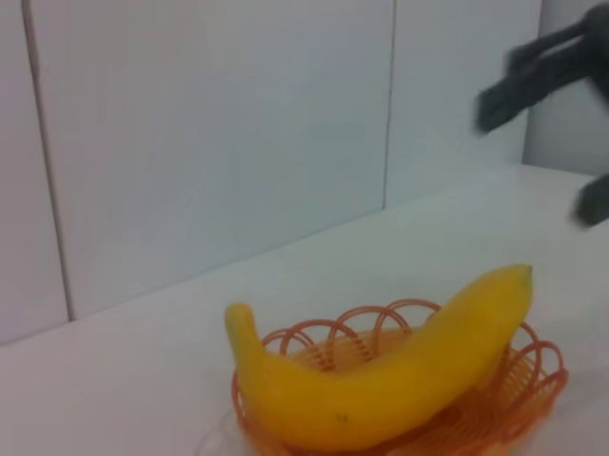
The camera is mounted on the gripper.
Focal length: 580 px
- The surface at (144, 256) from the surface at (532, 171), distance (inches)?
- 25.2 in
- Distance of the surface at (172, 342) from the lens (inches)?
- 16.2 in
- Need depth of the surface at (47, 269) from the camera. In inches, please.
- 16.2 in
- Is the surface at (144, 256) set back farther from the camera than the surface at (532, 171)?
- no
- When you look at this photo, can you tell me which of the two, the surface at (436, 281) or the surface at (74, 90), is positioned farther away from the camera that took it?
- the surface at (436, 281)
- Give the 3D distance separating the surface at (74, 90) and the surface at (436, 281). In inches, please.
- 12.8 in
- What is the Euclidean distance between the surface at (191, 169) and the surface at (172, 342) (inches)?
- 5.7 in
